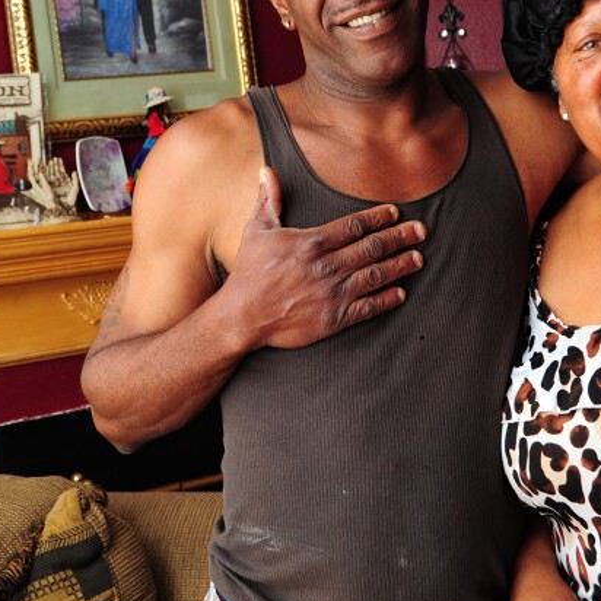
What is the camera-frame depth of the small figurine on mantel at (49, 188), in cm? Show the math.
Edge pixels: (53, 157), (53, 220)
Physical size across the view ≈ 20.7 cm
Apparent size = 220 − 157 = 63 px
Focal length ≈ 1170 px
Distance from the camera = focal length × physical size / apparent size = 1170 × 20.7 / 63 = 384.4 cm
